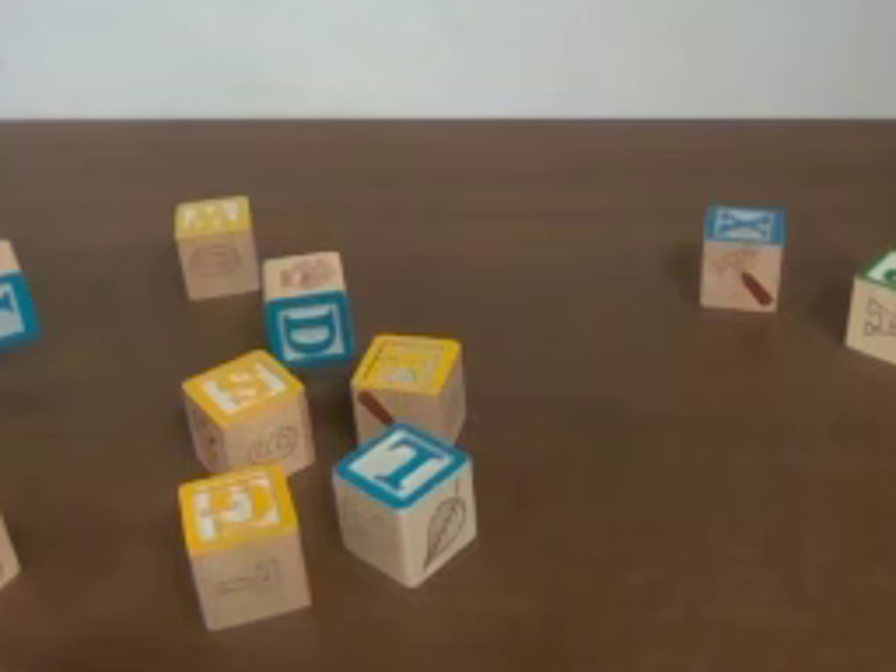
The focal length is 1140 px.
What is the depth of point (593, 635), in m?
0.31
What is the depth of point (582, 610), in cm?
32.1
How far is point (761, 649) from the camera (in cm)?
30.6
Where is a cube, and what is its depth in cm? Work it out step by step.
Position in the image: (239, 516)
Opposite edges: (229, 472), (258, 616)
Apparent size = √((258 − 229)² + (616 − 472)²) = 147 px
Physical size ≈ 4.1 cm
Depth = focal length × physical size ÷ apparent size = 1140 × 4.1 ÷ 147 = 31.8 cm
